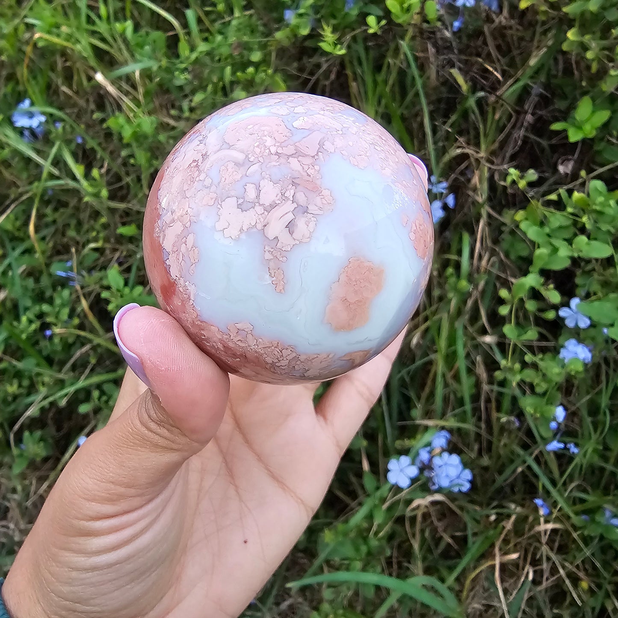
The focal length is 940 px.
What does the blue flower at [450, 473] measure across?
Answer:
Edge to edge, the blue flower at [450, 473] spans 1.0 inches.
From where this photo was taken, how far away is the blue flower at [450, 473]?
Answer:
In this image, the depth of the blue flower at [450, 473] is roughly 19.5 inches.
